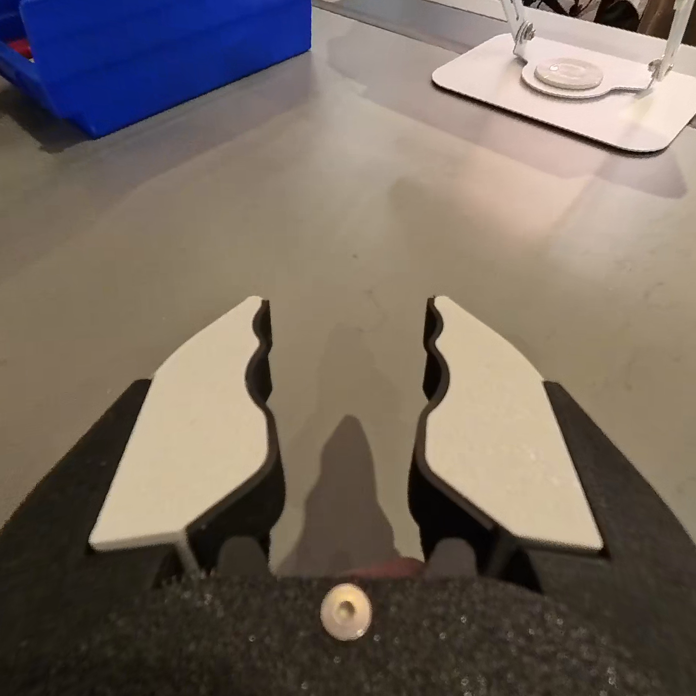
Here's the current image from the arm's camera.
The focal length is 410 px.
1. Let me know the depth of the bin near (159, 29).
Approximately 33.4 centimetres
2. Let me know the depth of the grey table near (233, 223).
Approximately 28.8 centimetres
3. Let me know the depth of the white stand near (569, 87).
Approximately 36.4 centimetres
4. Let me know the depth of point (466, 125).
Approximately 35.3 centimetres
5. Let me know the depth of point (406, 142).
Approximately 34.0 centimetres
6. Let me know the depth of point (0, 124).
Approximately 38.0 centimetres
